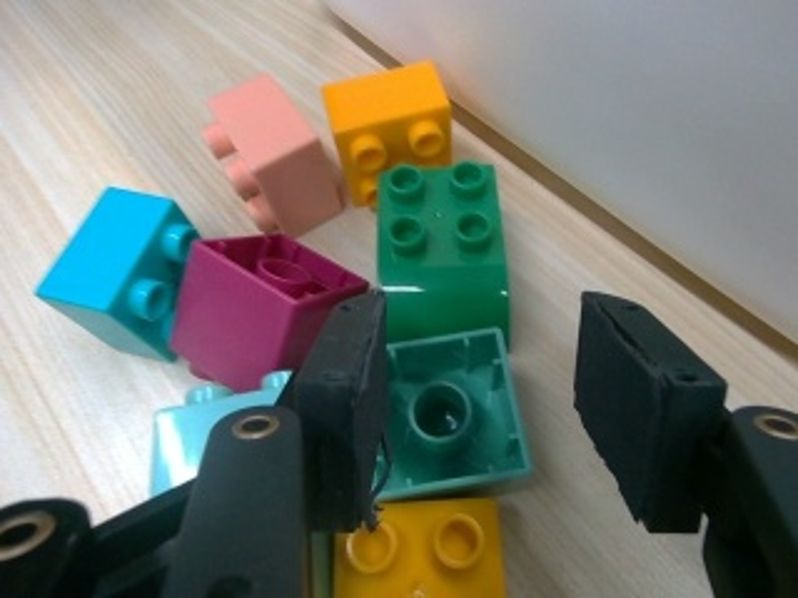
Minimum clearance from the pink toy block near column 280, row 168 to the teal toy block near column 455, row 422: 53 mm
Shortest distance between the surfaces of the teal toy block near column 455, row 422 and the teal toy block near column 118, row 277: 54 mm
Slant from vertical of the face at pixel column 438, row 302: 51°
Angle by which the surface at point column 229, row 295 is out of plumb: 47°
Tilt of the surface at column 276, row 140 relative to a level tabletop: 2°
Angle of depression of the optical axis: 61°
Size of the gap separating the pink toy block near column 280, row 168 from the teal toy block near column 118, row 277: 14 mm
